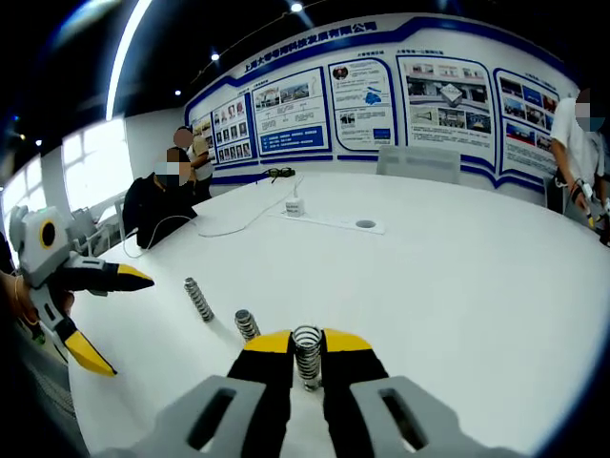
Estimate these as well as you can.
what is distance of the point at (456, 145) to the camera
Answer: 136.7 cm, roughly.
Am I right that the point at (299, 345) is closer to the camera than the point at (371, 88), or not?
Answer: yep
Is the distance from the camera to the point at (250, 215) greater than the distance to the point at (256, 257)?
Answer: yep
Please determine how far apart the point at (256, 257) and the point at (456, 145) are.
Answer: Somewhere around 201.4 cm.
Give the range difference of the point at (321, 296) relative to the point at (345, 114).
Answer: -162.3 cm.
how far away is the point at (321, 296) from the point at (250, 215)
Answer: About 36.3 cm apart.
